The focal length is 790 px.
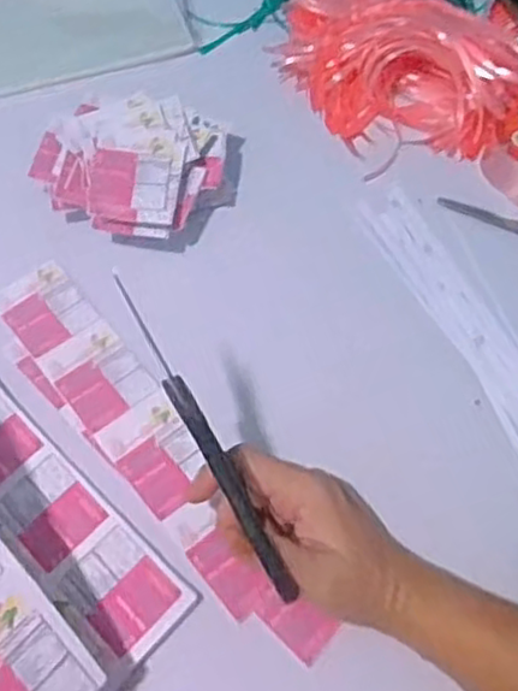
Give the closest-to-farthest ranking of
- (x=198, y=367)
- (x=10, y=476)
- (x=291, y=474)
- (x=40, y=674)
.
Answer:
(x=40, y=674)
(x=291, y=474)
(x=10, y=476)
(x=198, y=367)

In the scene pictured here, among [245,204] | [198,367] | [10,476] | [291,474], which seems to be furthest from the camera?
[245,204]

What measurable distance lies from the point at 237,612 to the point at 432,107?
44.8 centimetres

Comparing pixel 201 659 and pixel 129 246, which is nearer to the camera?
pixel 201 659

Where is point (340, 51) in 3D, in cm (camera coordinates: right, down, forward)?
(7.4, -26.5, 69.4)

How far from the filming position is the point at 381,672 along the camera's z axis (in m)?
0.476

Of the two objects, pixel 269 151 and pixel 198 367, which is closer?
pixel 198 367

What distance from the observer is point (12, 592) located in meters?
0.411

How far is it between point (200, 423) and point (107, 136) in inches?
11.30

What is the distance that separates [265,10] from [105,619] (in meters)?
0.589

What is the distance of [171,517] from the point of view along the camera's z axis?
0.512m

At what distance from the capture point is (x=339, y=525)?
45.2 cm

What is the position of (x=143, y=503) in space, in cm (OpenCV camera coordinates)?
(-7.5, 9.9, 51.6)

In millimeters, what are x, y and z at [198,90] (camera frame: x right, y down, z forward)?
(-54, -231, 694)

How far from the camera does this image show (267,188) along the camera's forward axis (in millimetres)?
654

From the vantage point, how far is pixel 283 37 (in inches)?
28.89

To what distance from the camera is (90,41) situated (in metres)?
0.722

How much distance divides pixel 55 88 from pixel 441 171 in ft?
1.159

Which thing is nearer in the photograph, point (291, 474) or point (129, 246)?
point (291, 474)

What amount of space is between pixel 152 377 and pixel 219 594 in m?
0.151

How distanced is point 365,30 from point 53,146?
303 mm

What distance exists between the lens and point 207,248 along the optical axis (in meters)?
0.624

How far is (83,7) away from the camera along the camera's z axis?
2.400 feet
